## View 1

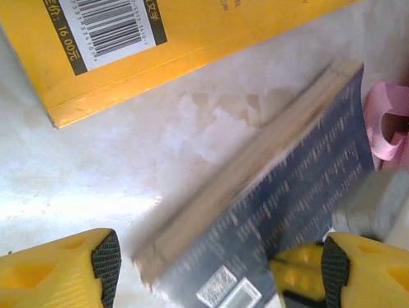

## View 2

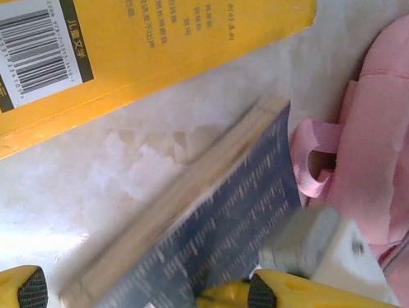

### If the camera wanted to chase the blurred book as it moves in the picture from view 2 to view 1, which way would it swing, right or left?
right

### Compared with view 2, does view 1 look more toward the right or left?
left

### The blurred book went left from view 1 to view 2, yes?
yes

